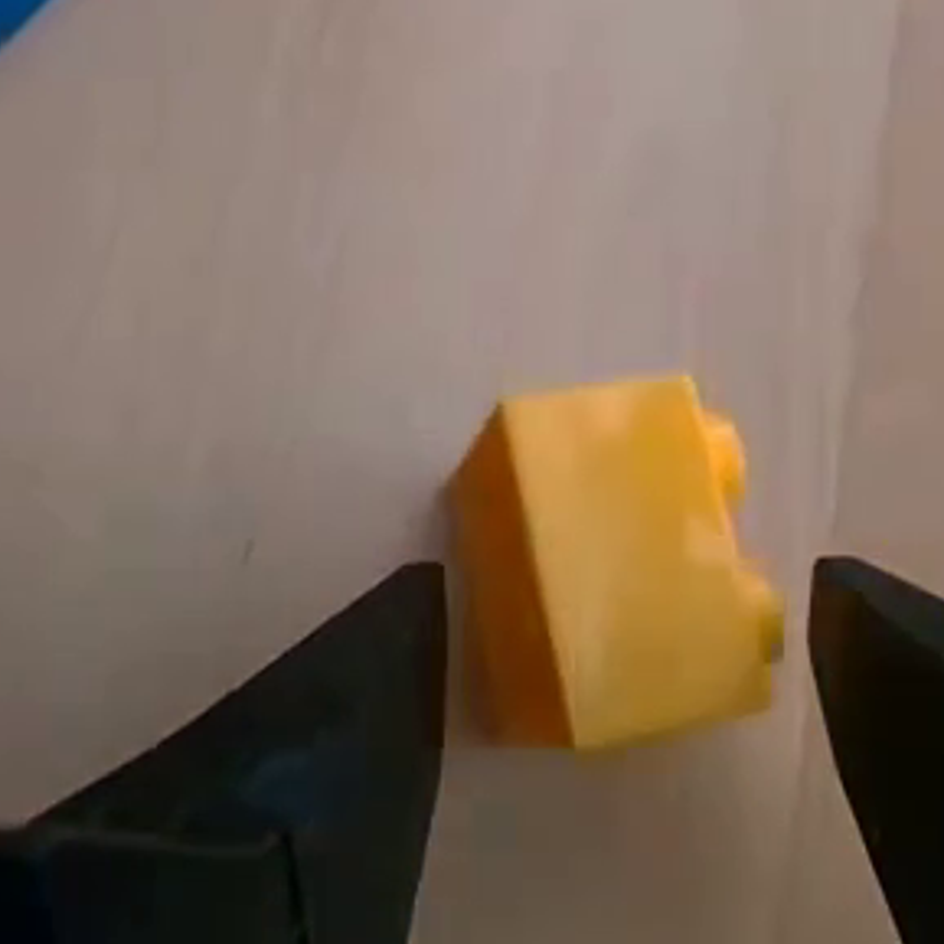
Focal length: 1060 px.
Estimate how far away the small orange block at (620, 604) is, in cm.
9.3
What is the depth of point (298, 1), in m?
0.14
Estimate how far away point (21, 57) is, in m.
0.13
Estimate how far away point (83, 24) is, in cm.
13.1
